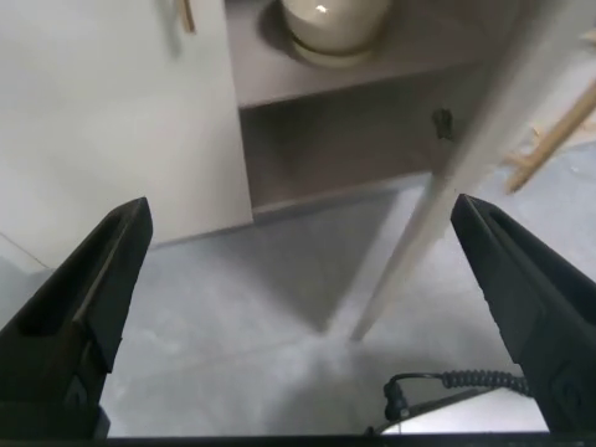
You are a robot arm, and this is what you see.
| depth to the surface at x=77, y=180 | 550 mm |
| measured depth of the cream vessel at x=332, y=22 | 537 mm |
| depth to the surface at x=51, y=152 | 491 mm |
| more distant: the surface at x=417, y=425 or the surface at x=224, y=417 | the surface at x=224, y=417 |
| which farther the surface at x=368, y=416 vs the surface at x=97, y=102 | the surface at x=368, y=416 |
| real distance the cream vessel at x=332, y=22 to the surface at x=224, y=417 | 677 mm |
| the surface at x=421, y=353 depth | 805 mm |
